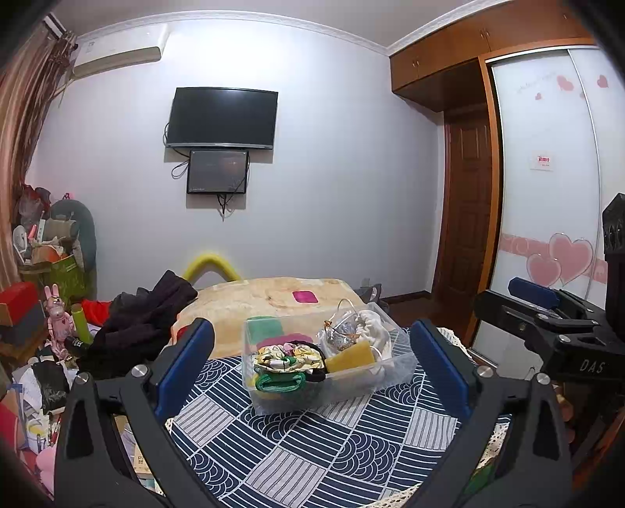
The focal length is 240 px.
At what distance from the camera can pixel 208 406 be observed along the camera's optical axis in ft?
0.916

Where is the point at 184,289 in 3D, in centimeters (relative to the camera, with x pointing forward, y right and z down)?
(83.3, -49.8, 14.4)

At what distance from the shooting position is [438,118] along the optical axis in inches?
79.50

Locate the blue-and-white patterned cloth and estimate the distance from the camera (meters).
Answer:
(313,453), 0.222 meters

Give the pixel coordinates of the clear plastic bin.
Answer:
(395, 373)

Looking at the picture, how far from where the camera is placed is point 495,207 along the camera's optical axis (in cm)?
106.5

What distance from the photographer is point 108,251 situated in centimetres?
124.1

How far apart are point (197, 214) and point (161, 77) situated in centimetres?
110.0

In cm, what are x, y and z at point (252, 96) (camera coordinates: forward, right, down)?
(134.7, -40.9, -105.8)

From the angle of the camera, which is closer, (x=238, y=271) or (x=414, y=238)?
(x=238, y=271)

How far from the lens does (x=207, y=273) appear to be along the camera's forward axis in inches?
61.48

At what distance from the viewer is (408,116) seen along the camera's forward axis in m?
1.904

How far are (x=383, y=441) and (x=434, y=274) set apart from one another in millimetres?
2394

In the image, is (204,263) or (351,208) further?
(351,208)

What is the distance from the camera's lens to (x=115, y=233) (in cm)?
124.7

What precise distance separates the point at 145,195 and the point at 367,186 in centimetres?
168.2

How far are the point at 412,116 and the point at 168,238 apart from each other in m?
2.346

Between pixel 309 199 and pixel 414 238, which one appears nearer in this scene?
pixel 309 199

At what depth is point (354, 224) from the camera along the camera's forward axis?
75.62 inches
